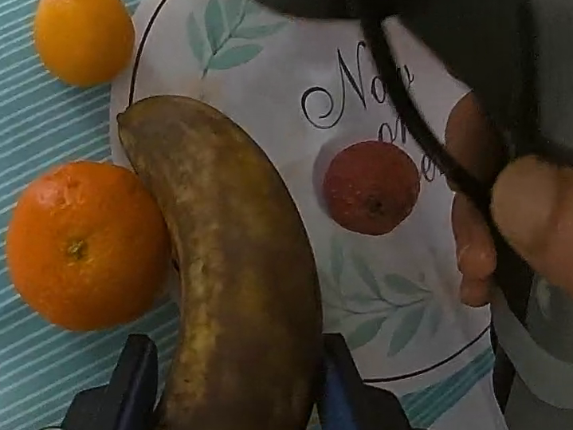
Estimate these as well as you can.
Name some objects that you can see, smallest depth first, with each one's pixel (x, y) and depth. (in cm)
- orange fruit: [88, 246], 11.9 cm
- dark red fruit: [370, 187], 14.9 cm

